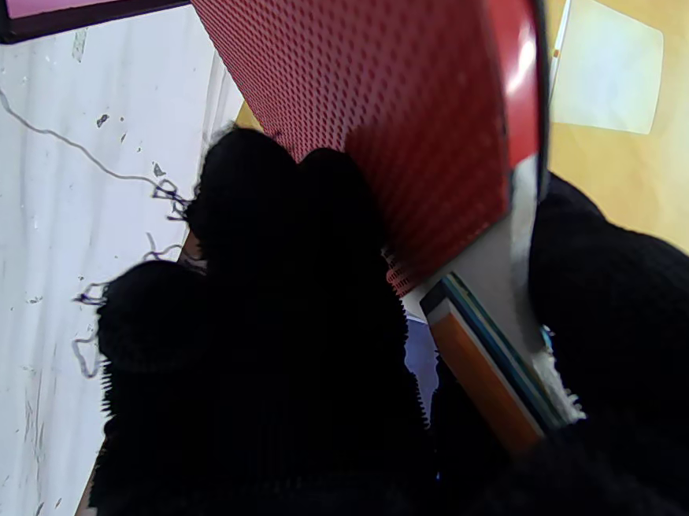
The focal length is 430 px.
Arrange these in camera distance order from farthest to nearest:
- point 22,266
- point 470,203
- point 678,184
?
1. point 678,184
2. point 22,266
3. point 470,203

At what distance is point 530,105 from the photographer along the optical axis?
0.061 m

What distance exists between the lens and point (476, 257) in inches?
3.15

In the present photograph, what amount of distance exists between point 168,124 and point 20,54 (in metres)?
0.167

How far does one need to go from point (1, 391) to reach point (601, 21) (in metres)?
0.864

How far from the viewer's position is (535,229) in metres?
0.073

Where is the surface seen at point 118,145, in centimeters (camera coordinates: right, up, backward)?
(-16.7, 8.4, -33.5)

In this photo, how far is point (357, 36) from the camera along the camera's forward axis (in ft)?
0.264

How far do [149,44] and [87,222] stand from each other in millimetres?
140

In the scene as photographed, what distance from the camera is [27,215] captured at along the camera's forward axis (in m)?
0.269

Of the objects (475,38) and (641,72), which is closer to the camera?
(475,38)

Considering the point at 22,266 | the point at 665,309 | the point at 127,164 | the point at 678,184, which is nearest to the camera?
the point at 665,309

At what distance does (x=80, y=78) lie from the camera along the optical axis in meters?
0.277

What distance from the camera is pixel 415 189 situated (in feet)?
0.285

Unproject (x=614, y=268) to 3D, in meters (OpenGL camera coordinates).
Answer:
(0.040, -0.002, -0.061)

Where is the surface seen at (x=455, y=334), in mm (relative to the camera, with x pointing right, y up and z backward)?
(24, -16, -89)

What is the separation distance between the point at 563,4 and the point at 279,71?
0.744 meters

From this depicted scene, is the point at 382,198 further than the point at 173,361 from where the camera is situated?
Yes

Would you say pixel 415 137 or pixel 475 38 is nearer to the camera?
pixel 475 38

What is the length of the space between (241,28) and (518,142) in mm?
106

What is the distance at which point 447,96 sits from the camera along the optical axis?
0.068m

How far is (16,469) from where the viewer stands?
1.072 ft

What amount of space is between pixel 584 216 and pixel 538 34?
1.22 inches
